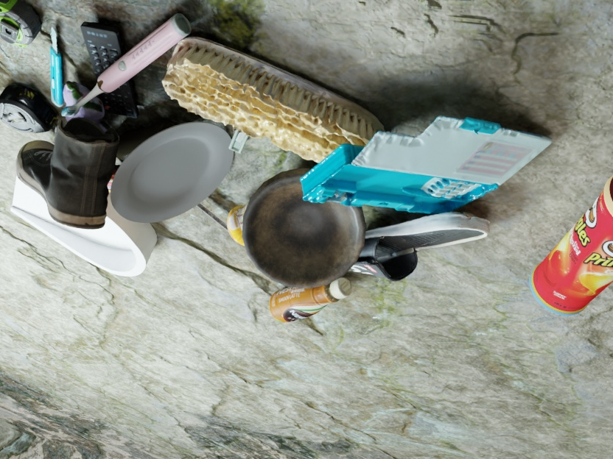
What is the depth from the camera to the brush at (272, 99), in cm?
78.9
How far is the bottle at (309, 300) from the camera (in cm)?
113.3
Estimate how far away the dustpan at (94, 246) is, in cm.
115.7
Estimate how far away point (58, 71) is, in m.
0.866
